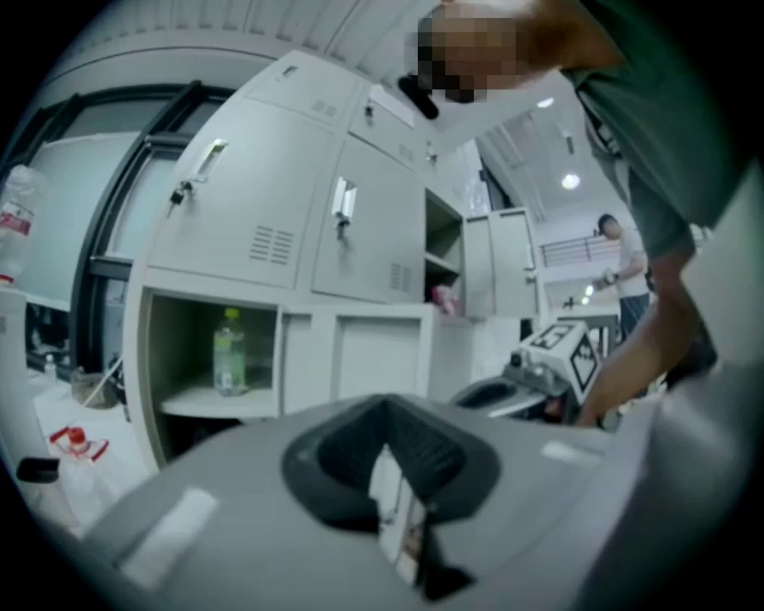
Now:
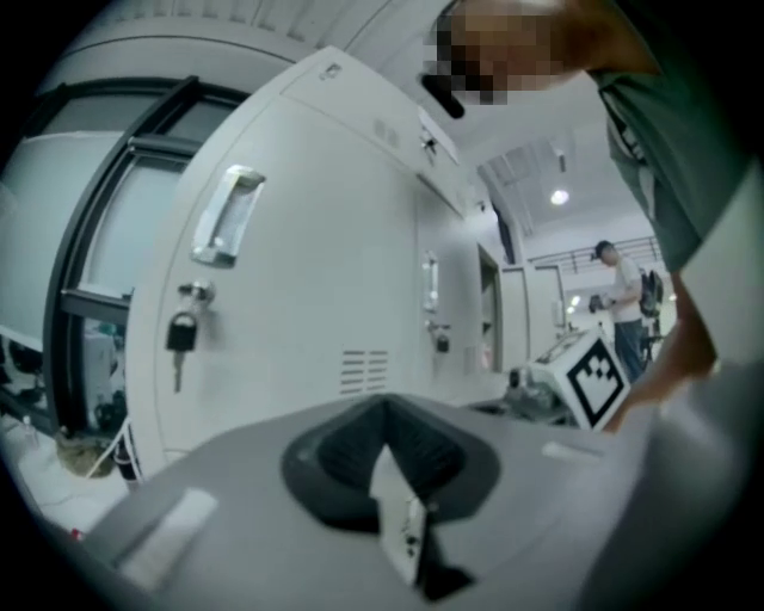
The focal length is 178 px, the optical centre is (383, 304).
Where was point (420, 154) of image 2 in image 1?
[358, 118]
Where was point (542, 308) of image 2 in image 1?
[508, 254]
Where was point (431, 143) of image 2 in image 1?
[370, 109]
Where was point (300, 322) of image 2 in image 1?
[232, 208]
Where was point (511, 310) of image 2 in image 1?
[476, 258]
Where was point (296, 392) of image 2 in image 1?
[221, 244]
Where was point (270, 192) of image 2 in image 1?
[230, 150]
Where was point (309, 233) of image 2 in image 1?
[247, 167]
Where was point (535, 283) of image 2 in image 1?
[501, 231]
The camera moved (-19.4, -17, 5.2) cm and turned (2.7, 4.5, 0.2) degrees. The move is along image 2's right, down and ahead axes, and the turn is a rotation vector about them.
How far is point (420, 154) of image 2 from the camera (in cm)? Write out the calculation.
Same point in image 1: (358, 118)
Lens distortion: too large to triangulate
Depth by eye: about 35.0 cm
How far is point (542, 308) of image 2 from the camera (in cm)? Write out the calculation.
Same point in image 1: (508, 254)
Lens distortion: too large to triangulate
Depth by eye: about 54.2 cm
